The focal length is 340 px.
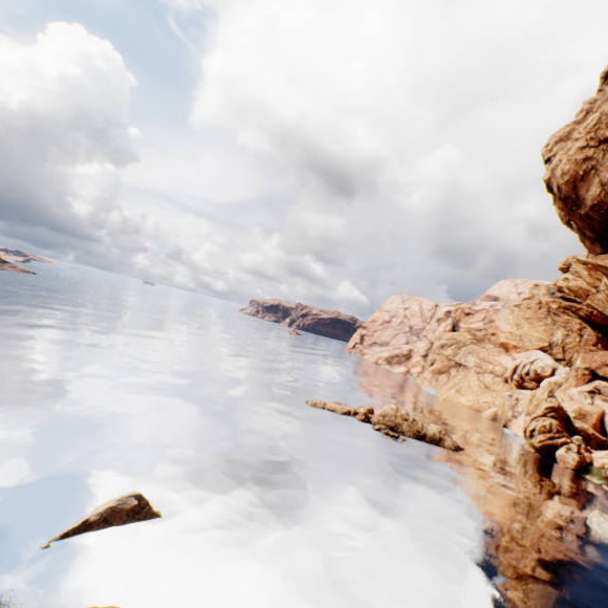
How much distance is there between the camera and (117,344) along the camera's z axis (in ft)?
151

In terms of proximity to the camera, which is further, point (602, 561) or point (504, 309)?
point (504, 309)

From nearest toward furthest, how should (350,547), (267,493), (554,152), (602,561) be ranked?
(350,547) → (267,493) → (602,561) → (554,152)

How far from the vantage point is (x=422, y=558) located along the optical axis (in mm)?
17109

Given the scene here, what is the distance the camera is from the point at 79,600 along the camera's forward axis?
34.6 feet

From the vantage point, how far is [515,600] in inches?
624

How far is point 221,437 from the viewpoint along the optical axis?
24882 mm

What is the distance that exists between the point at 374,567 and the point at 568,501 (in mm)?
24794

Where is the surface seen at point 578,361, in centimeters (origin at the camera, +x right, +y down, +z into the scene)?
(4087, 852, 5138)

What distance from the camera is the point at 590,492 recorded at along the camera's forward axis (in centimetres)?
3410

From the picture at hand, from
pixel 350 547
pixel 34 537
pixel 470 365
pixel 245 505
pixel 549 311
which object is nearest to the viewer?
pixel 34 537

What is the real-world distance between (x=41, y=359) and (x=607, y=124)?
162ft

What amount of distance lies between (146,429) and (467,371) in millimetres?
69837

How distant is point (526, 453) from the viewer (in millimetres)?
43099

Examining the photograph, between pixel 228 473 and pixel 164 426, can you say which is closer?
pixel 228 473

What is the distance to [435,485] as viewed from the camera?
1029 inches

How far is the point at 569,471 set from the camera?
130 feet

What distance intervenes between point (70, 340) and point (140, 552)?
123 ft

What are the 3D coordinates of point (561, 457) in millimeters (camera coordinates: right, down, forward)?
(30063, 17974, 40511)

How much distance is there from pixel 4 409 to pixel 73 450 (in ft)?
21.5

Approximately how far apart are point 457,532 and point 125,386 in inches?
1099

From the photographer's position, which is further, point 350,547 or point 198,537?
point 350,547

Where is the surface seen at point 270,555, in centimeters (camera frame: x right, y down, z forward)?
(-144, 1068, 1452)
